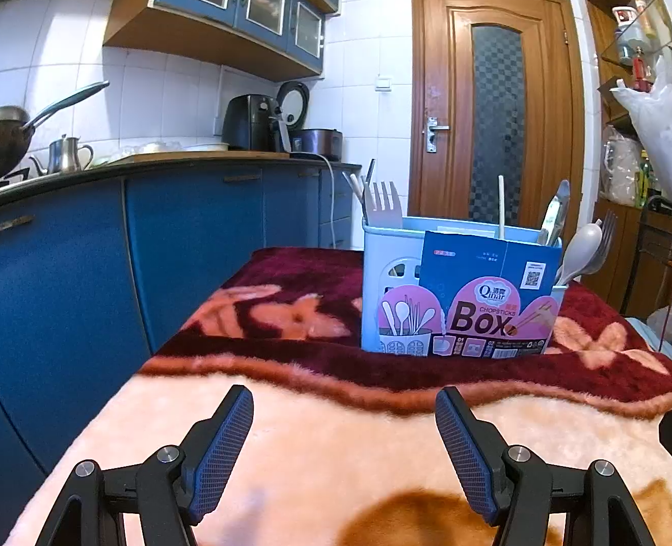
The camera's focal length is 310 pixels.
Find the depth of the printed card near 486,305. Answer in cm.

I'd say 22.9 centimeters.

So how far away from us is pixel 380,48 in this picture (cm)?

Pixel 380,48 sits about 133.2 centimeters away.

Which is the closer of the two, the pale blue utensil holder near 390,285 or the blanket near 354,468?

Closer: the blanket

